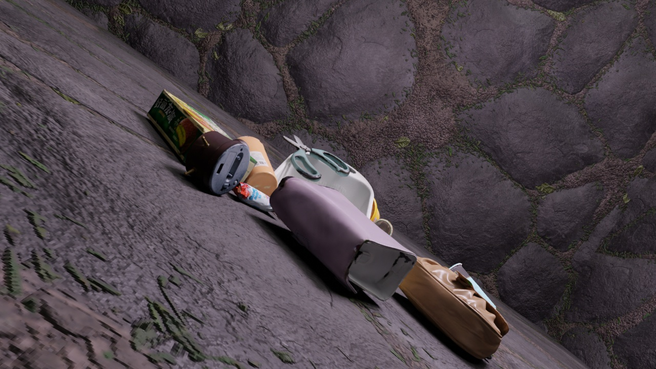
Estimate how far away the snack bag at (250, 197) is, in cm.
76.1
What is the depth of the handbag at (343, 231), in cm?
69.6
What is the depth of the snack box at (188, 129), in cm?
83.1
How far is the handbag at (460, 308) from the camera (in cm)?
81.6
